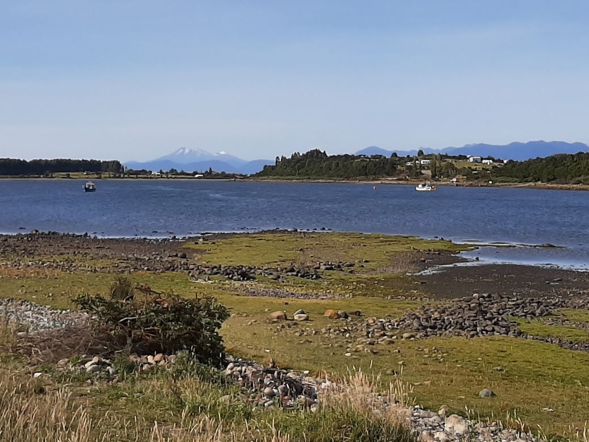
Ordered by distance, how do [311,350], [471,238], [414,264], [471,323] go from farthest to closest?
1. [471,238]
2. [414,264]
3. [471,323]
4. [311,350]

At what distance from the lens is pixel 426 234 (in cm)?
6199

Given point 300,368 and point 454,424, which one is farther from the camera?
point 300,368

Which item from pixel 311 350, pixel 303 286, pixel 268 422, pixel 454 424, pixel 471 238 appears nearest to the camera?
pixel 268 422

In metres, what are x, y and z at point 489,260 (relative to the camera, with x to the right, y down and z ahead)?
(10.72, 2.16, 43.62)

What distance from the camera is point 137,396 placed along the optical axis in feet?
34.2

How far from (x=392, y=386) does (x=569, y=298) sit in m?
19.0

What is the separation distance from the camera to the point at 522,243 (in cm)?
5464

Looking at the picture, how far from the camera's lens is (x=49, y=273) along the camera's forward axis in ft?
98.4

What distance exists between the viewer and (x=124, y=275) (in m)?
31.5

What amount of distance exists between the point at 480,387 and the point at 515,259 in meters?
31.3

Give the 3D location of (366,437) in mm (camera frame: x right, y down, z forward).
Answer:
(769, 2293, 8395)

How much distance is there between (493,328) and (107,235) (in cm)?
4379

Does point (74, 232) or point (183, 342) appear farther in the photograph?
point (74, 232)

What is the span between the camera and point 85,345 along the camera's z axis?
44.0 ft

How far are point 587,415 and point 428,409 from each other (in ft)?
8.87

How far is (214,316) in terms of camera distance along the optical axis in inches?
560

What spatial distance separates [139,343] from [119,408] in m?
3.70

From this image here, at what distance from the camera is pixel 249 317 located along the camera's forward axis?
21994mm

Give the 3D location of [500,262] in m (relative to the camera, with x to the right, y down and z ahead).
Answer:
(11.07, 2.23, 42.53)

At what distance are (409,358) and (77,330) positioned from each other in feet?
23.2

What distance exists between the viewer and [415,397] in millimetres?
12869
